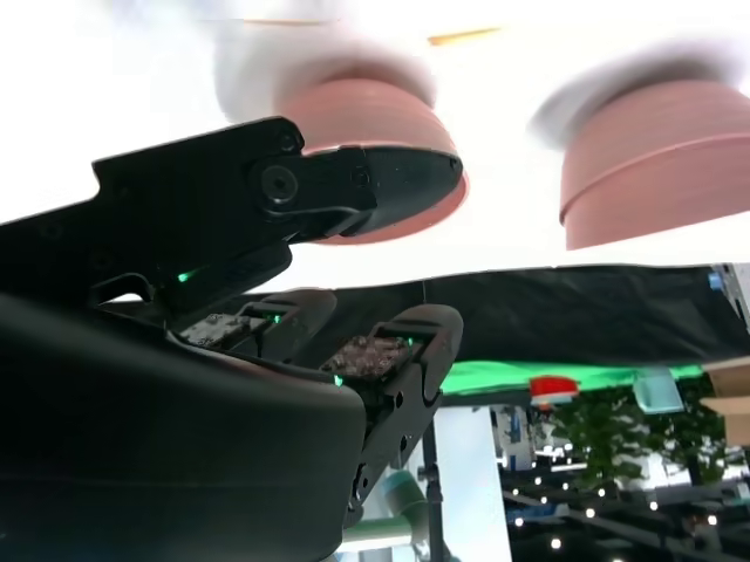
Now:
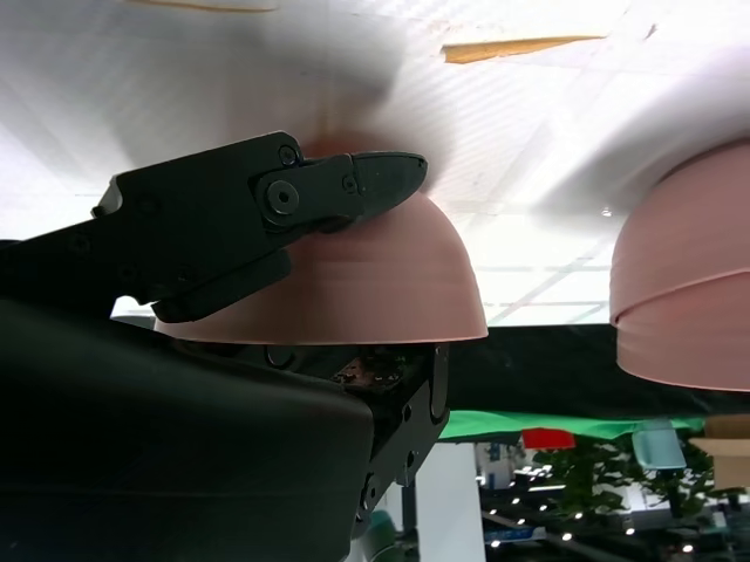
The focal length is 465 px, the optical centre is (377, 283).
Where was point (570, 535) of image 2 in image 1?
[593, 511]
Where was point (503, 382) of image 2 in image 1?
[510, 337]
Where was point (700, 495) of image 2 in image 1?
[719, 463]
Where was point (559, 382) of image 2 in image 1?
[562, 335]
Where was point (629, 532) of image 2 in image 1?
[653, 506]
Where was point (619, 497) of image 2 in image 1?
[638, 466]
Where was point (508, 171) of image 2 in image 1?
[480, 119]
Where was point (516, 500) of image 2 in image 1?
[538, 480]
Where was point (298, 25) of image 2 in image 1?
[343, 28]
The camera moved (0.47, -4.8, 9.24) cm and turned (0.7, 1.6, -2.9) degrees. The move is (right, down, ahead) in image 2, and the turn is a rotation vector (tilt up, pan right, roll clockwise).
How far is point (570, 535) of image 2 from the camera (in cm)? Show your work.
Match in image 1: (593, 511)
Lens distortion: small
Without the rotation = (593, 511) rotated by (-0.7, -1.6, 2.9) degrees = (567, 526)
Parallax in y = 526 - 535 = -9 px, too small to triangulate
Depth: about 471.9 cm
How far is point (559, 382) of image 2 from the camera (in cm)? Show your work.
Match in image 1: (562, 335)
Lens distortion: small
Without the rotation = (562, 335) rotated by (-0.7, -1.6, 2.9) degrees = (544, 349)
Parallax in y = 349 - 382 = -33 px
Pixels from centre = 349 - 283 = 66 px
Depth = (focal length * move down - pixels from centre * move ahead) / parallax = (465 * (-4.8) - 66 * 9.24) / (-33) = (-2232 - 609.84) / (-33) = -2841.84 / (-33) = 86.1 cm
